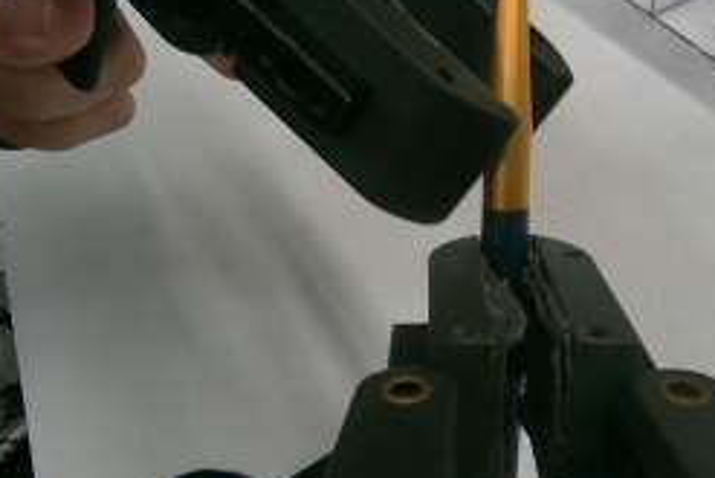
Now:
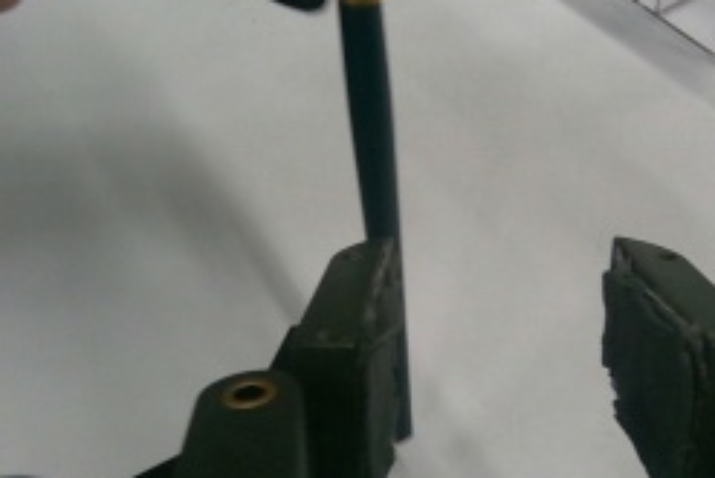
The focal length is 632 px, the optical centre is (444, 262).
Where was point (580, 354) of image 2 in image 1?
hidden
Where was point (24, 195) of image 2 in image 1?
[81, 228]
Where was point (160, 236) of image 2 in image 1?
[217, 274]
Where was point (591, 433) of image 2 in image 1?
out of view
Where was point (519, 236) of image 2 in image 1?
hidden
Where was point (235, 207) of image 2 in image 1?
[292, 247]
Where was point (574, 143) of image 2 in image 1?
[634, 190]
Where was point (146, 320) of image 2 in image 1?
[203, 361]
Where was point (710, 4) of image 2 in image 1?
out of view
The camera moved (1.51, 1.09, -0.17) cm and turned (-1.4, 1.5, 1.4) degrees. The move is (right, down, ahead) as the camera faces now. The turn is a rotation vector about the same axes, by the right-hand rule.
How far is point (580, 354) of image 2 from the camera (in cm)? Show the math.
In image 1: hidden, so can't triangulate
Estimated depth ≈ 19.2 cm
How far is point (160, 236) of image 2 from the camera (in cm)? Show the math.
In image 1: (217, 274)
Lens distortion: small
Without the rotation = (217, 274) rotated by (1.4, -1.5, -1.4) degrees = (198, 264)
Disparity in x = 198 − 160 = 38 px
Pixels from centre = 198 − 444 = -246 px
Depth = (focal length × move right − pixels from centre × move ahead) / disparity = (632 × 1.51 − (-246) × (-0.17)) / 38 = (954.32 − 41.82) / 38 = 912.5 / 38 = 24.0 cm
